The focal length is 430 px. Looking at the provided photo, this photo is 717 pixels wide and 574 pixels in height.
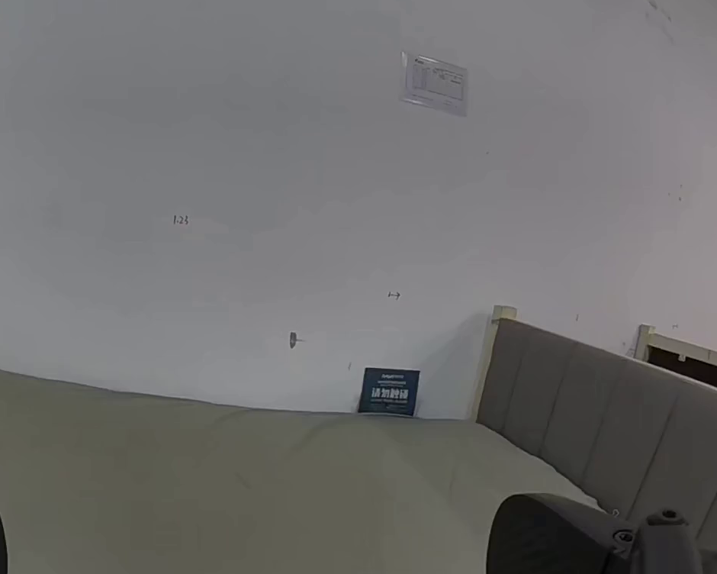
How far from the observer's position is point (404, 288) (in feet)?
4.05

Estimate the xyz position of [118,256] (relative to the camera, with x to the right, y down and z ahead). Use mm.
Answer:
(-606, -78, 983)

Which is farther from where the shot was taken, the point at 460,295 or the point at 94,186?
the point at 460,295

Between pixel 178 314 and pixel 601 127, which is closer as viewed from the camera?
pixel 178 314

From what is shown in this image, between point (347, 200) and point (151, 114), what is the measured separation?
56.9cm

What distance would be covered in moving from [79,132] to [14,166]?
8.32 inches

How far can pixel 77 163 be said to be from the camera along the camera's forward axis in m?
0.92

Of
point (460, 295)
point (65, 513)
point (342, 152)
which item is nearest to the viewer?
point (65, 513)

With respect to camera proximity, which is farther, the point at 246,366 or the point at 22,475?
the point at 246,366

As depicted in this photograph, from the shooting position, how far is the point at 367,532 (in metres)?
0.62

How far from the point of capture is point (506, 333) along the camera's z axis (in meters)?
1.20

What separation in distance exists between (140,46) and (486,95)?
102.1 centimetres

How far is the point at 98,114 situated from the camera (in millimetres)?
922

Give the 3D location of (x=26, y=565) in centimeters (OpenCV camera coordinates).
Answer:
(-37.3, 34.6, 33.8)

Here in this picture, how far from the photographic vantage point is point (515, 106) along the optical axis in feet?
4.24

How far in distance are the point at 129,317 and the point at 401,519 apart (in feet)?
2.67

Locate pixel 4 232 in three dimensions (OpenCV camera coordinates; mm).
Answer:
(-922, -149, 873)

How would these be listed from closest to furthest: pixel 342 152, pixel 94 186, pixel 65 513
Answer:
pixel 65 513 → pixel 94 186 → pixel 342 152

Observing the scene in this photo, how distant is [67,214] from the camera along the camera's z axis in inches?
36.48

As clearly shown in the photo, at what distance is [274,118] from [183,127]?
9.42 inches

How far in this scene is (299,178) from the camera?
1.11 metres

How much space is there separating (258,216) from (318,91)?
0.38m

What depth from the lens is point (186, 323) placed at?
1056 millimetres
